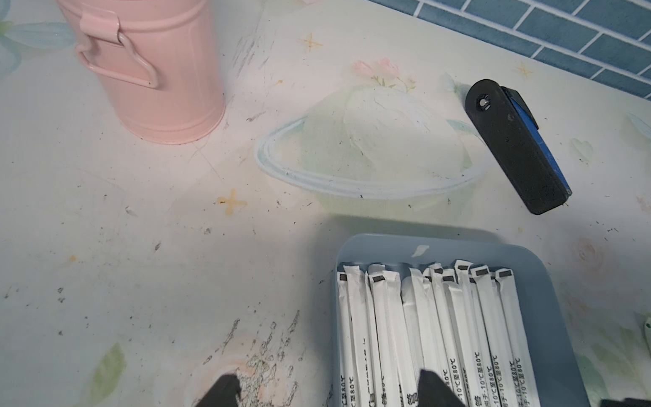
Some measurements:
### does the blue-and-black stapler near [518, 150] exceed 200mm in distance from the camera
yes

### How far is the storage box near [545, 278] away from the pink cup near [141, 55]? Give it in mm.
~335mm

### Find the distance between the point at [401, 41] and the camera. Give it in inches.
~15.5in

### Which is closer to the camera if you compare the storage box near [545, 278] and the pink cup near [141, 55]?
the pink cup

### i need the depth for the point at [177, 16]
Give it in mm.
~171mm

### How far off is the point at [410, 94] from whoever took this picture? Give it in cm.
~35.2cm

